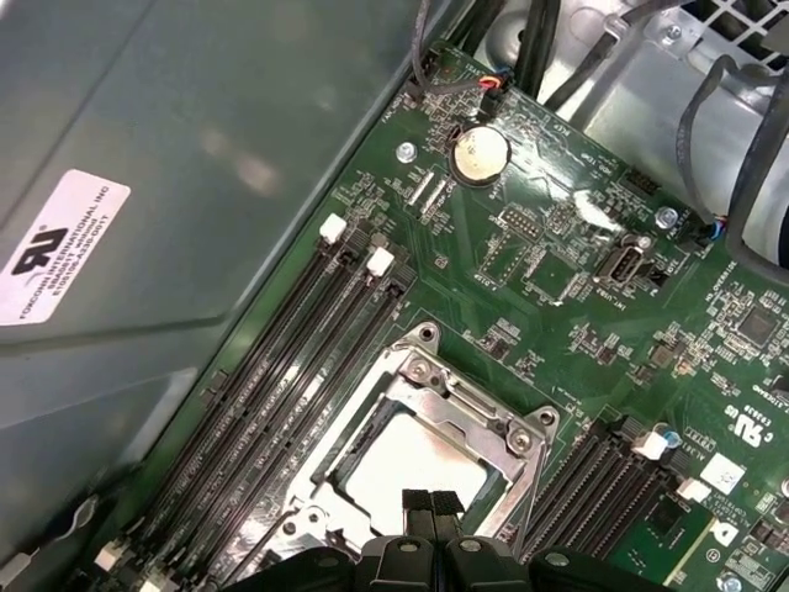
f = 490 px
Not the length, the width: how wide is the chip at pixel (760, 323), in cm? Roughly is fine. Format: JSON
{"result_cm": 1}
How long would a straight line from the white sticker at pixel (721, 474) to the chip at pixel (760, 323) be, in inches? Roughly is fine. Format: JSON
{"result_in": 2}
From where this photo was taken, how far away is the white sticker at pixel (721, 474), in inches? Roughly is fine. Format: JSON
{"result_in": 7}
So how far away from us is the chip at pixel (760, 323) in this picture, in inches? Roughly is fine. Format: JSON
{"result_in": 7}
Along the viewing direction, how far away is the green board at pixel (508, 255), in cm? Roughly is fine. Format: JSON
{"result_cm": 19}
